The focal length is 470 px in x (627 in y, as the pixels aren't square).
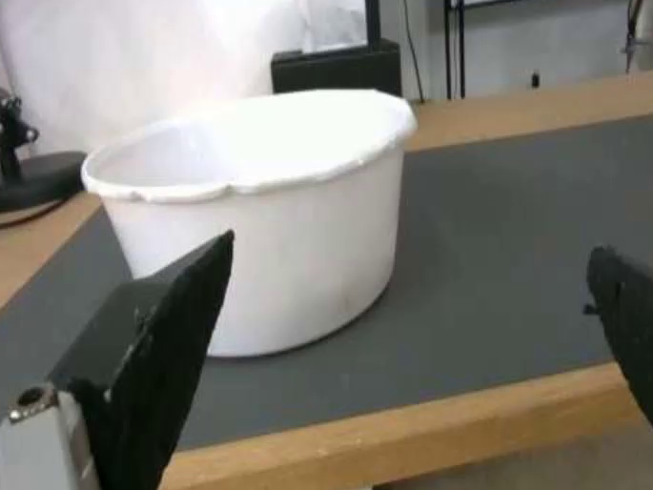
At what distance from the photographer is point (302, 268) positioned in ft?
0.94

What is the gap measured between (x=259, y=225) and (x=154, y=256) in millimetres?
70

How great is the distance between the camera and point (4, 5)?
30.97 inches

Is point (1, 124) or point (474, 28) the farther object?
point (474, 28)

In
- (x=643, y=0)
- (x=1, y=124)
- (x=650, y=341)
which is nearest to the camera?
(x=650, y=341)

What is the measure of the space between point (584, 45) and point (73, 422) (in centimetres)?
364.7

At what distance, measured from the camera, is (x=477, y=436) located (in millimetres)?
247

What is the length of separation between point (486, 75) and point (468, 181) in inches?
111.67

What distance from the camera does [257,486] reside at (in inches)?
9.60

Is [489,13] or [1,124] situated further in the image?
[489,13]

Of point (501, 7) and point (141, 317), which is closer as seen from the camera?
point (141, 317)

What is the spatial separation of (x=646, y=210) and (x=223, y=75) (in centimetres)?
67.0

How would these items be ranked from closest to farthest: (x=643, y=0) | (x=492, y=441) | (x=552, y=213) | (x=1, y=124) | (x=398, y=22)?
(x=492, y=441)
(x=552, y=213)
(x=1, y=124)
(x=643, y=0)
(x=398, y=22)

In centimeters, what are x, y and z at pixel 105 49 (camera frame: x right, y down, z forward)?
(-36.3, -24.3, 81.1)

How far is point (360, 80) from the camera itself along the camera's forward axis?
727 mm

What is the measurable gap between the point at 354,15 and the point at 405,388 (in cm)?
57.9

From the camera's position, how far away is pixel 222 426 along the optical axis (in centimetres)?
26.5

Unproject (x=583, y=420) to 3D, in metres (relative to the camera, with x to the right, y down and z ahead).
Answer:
(0.148, 0.076, 0.250)

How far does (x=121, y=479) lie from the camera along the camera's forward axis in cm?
8.4

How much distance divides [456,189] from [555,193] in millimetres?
102

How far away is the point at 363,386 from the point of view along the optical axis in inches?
10.79

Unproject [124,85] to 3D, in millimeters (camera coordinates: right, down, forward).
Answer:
(-340, -203, 828)

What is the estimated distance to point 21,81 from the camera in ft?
2.69
